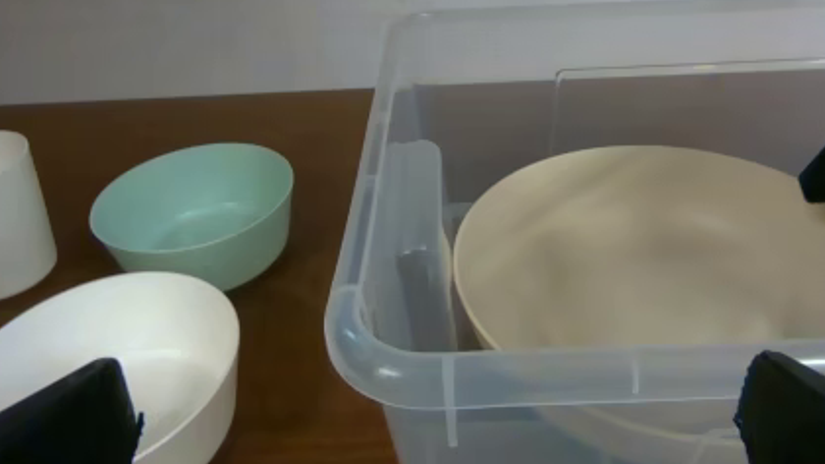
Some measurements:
**Question:** Which object is farther from the gripper's fingertips in 3D space, the white bowl at (152,319) or the mint green bowl at (191,215)?
**Answer:** The mint green bowl.

**Question:** As pictured, is the container at (513,85) to the left or the right of the gripper fingers?
**Answer:** Right.

**Question:** Picture the gripper moving 6.1 in forward the way it points: would its fingertips end up short of the container at (513,85)?
**Answer:** Yes.

